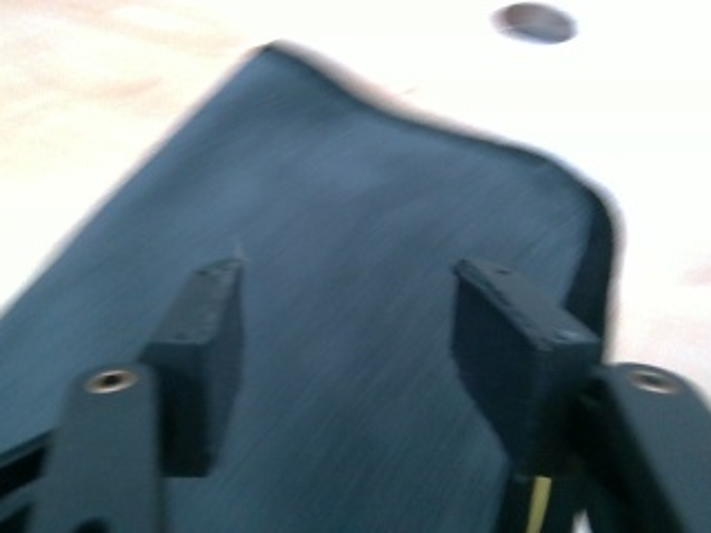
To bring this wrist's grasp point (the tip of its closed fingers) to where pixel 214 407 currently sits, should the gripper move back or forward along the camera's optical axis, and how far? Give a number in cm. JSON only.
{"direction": "back", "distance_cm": 4.0}

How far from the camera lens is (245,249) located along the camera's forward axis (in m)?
0.190

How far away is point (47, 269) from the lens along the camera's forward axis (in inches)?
7.13

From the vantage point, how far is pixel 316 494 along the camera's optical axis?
13.0 centimetres

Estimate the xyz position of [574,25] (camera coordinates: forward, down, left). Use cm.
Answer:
(30.4, -14.6, -13.1)

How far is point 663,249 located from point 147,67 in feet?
0.884

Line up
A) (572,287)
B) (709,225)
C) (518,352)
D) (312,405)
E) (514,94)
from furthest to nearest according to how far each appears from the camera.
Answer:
(514,94), (709,225), (572,287), (312,405), (518,352)

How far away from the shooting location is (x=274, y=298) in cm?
17.8

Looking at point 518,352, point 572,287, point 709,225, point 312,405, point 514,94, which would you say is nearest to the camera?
point 518,352

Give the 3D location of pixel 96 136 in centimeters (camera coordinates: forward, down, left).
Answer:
(22.7, -6.5, 12.9)

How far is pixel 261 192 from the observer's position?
20.8 cm

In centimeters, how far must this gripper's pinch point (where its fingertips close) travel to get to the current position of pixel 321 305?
6.6

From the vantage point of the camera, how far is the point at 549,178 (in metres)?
0.224

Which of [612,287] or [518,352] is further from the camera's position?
[612,287]

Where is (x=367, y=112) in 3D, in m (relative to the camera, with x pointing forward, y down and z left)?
(0.245, -0.078, -0.006)

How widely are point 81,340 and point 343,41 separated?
22.2 cm

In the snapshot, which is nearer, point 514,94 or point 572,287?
point 572,287

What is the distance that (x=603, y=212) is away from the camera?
21.6 centimetres

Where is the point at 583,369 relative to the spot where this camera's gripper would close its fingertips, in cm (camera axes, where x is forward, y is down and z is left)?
(-3.9, 0.7, -3.5)

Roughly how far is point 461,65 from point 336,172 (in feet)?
0.369

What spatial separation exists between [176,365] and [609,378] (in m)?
0.062

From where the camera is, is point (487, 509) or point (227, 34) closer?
point (487, 509)

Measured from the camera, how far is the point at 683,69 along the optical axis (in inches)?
10.98

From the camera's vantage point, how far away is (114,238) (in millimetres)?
190

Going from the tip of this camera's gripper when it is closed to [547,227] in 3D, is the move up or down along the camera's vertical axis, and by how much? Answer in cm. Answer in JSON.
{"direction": "up", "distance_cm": 2.4}

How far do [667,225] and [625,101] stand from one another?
0.276ft

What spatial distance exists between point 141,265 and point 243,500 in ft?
0.329
